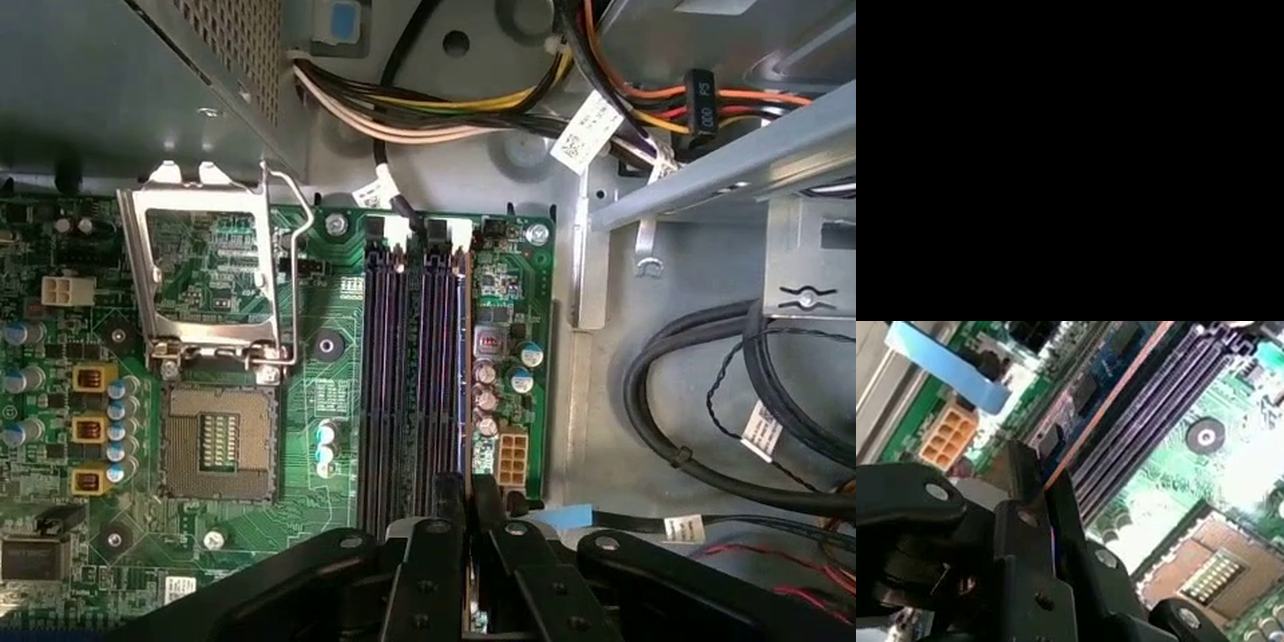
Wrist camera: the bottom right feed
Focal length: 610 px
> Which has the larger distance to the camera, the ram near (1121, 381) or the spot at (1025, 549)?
the ram near (1121, 381)
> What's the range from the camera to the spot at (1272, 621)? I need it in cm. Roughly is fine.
About 23 centimetres.
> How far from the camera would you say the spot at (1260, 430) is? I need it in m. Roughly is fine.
Maybe 0.19 metres.
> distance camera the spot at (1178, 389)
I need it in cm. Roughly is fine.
18 centimetres from the camera.
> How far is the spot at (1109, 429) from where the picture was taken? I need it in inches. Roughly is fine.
Its depth is about 7 inches.
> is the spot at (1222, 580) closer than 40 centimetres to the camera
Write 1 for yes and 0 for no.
1
